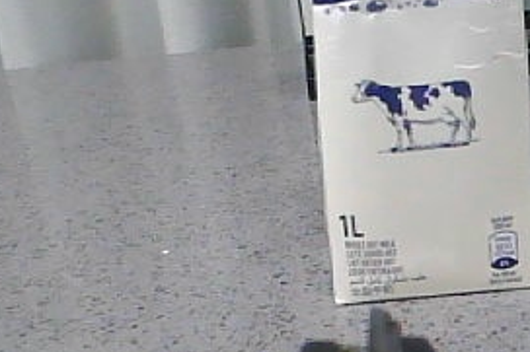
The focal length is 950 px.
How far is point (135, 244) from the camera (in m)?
0.416
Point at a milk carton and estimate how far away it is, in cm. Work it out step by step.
Position in the image: (419, 32)
Edge pixels: (315, 32), (523, 17)
Size in pixels = sqrt((523 - 315)**2 + (32 - 17)**2) = 209 px
Actual size ~ 6.5 cm
Depth = focal length * actual size / size in pixels = 950 * 6.5 / 209 = 29.5 cm
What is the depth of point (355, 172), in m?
0.320
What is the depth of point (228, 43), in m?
0.787
